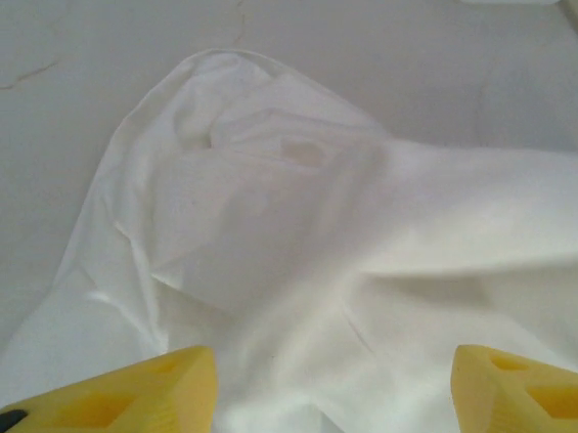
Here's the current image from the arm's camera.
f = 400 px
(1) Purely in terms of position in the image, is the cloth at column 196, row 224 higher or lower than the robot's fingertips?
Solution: The cloth at column 196, row 224 is higher in the image.
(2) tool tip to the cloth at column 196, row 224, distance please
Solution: The fingertips are 7.7 in from the cloth at column 196, row 224.
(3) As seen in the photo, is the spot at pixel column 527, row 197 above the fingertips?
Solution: Yes.
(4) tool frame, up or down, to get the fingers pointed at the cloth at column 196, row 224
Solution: To aim directly at the cloth at column 196, row 224, the end effector must shift, in its own frame, down.
